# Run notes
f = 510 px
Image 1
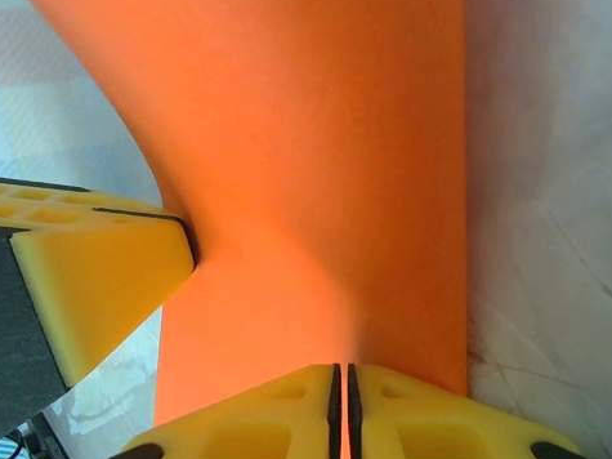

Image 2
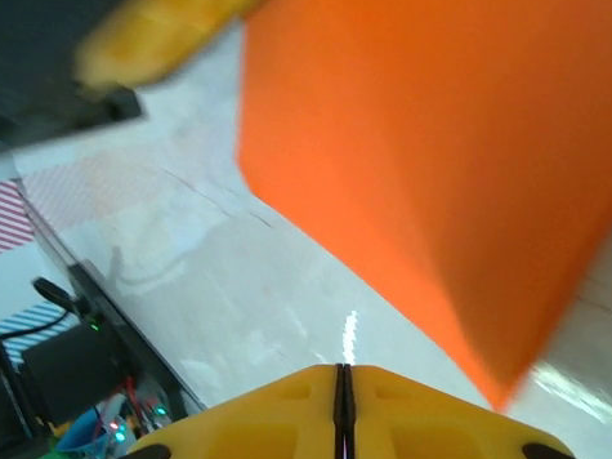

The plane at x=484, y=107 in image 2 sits 0.082 meters from the camera.
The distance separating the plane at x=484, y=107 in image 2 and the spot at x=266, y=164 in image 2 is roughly 0.074 meters.
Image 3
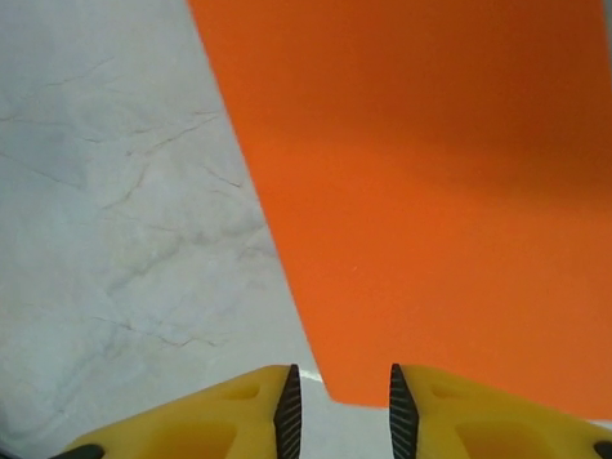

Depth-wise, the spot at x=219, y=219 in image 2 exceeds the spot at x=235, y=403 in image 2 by 0.108 meters.
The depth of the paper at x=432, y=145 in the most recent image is 0.126 meters.
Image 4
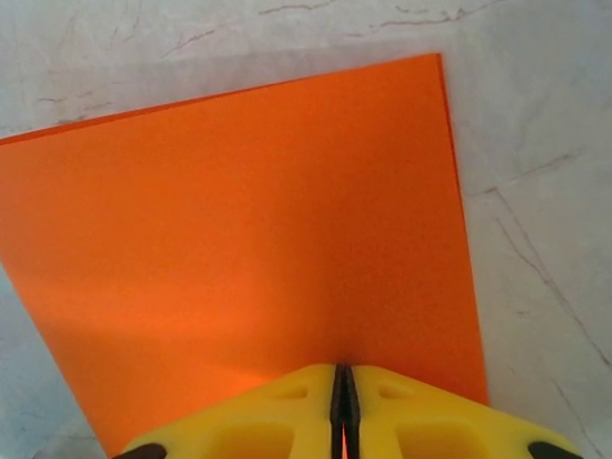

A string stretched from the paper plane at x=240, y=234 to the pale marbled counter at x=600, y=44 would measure 0.059 meters.
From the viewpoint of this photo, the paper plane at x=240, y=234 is 0.087 meters away.
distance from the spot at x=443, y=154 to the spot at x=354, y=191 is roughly 0.014 meters
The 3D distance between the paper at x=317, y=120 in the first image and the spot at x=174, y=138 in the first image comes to 0.050 meters.
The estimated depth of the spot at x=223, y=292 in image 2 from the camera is 0.208 meters.
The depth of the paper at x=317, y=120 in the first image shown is 0.080 meters.
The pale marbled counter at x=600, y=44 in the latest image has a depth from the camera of 0.056 meters.
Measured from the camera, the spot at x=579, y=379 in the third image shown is 0.133 meters away.
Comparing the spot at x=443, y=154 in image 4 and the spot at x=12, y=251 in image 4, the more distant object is the spot at x=12, y=251 in image 4.
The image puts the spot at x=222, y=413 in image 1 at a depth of 0.073 meters.
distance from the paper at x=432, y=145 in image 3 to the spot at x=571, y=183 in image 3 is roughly 0.034 meters
